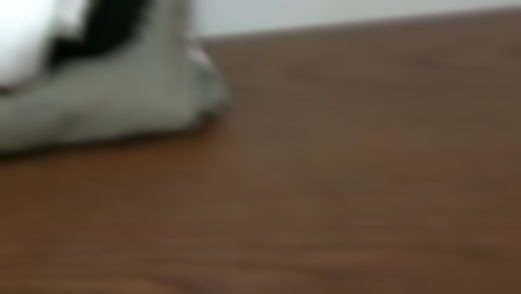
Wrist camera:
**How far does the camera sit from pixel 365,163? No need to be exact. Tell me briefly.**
Pixel 365,163 is at a depth of 41 centimetres.

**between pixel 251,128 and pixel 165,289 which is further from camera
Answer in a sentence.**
Comparing how far pixel 251,128 and pixel 165,289 are from the camera, the farther is pixel 251,128.

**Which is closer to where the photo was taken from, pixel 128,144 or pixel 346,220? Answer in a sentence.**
Of pixel 346,220 and pixel 128,144, the one nearer the lens is pixel 346,220.

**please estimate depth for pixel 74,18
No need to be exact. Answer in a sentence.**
The distance from the camera to pixel 74,18 comes out to 41 centimetres.

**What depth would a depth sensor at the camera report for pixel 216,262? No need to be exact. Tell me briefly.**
Along the camera's viewing axis, pixel 216,262 is 34 centimetres out.

